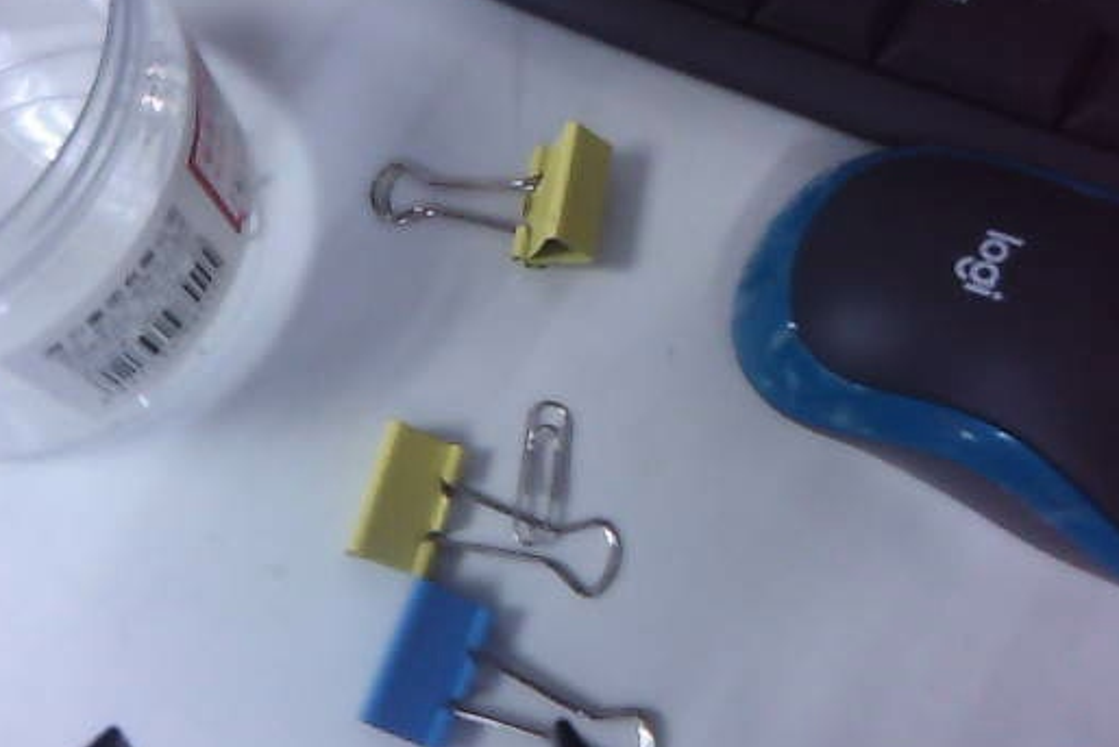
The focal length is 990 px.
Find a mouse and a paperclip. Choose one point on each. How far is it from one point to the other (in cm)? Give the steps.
Mouse: pixel (952, 356), depth: about 14.7 cm
Paperclip: pixel (547, 464), depth: about 18.6 cm
Difference across the image: about 5.9 cm
Depth difference = 18.6 - 14.7 = 3.9 cm
Distance = sqrt(difference across the image^2 + depth difference^2) = sqrt(5.9^2 + 3.9^2) = 7.1 cm
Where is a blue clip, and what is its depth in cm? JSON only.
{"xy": [432, 663], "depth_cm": 17.1}
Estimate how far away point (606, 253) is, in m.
0.198
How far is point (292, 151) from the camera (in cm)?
21.6
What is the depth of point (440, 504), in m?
0.183
